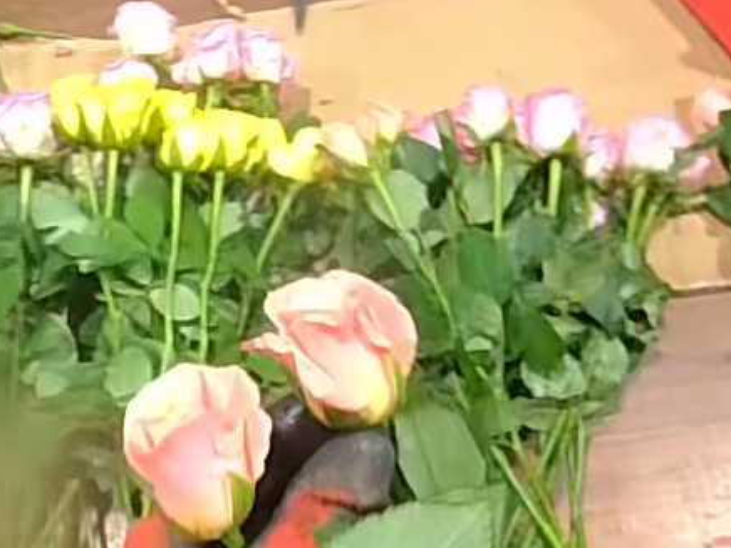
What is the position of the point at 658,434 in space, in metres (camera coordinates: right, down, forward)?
(0.204, 0.114, 0.683)

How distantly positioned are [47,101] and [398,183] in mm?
246

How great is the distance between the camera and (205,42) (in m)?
0.730

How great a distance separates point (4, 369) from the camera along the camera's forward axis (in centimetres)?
57.0

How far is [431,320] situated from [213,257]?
0.500 ft

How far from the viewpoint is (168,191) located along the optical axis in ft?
2.080

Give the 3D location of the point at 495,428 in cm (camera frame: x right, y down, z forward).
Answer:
(8.2, 9.9, 60.8)

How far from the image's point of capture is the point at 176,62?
73.2cm

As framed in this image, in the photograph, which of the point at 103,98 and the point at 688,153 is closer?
the point at 103,98

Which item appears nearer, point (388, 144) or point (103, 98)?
point (103, 98)

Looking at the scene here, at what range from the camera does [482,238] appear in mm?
637

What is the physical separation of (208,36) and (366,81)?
0.150m

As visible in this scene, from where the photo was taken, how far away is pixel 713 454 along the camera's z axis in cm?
68.0

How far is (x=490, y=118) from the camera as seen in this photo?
0.681 m

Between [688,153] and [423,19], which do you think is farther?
[423,19]

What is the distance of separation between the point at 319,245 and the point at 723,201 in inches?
12.21

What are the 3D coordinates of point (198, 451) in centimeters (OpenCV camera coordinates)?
(-4.4, 4.7, 24.0)

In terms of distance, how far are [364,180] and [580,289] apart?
0.533 ft

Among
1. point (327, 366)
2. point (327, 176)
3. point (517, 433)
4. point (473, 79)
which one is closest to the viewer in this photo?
point (327, 366)

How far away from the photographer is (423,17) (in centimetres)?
84.4

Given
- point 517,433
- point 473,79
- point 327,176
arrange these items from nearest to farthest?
point 517,433
point 327,176
point 473,79

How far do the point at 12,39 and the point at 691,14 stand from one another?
1.956ft

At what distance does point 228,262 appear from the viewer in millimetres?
637
